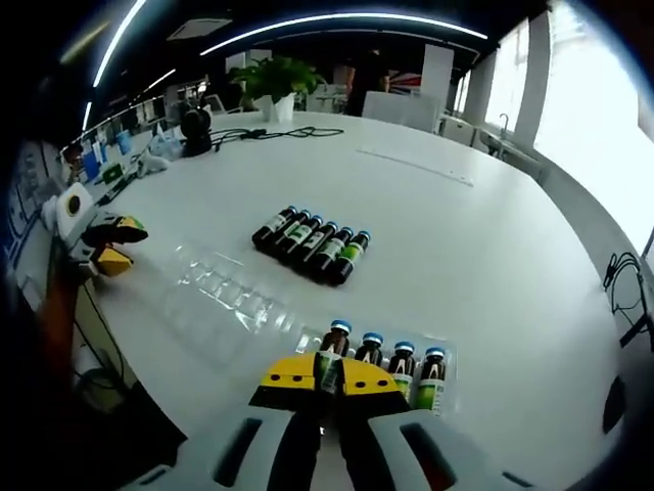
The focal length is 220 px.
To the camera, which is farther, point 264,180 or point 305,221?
point 264,180

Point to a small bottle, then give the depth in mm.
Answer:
[329,371], 98 mm

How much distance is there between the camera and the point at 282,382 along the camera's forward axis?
7.5 centimetres

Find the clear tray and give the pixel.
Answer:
(244, 295)

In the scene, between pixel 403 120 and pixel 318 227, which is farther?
pixel 403 120

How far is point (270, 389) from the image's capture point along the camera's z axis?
0.070 meters

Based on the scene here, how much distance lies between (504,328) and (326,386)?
0.190m

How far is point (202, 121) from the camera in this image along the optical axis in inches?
16.89

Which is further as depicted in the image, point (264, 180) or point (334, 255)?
point (264, 180)

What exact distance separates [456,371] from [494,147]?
2.157 metres

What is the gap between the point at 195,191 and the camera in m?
0.315

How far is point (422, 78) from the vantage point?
366.6 centimetres

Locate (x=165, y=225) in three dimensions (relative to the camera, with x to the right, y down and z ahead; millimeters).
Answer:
(-256, -36, 244)

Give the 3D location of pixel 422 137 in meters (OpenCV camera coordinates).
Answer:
(0.352, -0.462, 0.749)

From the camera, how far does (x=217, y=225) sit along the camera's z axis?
9.79 inches

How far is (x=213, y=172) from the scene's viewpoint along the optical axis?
0.376 meters

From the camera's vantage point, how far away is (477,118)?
9.948 feet

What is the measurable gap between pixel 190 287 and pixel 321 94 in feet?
14.315

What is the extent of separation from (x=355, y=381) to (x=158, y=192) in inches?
18.74
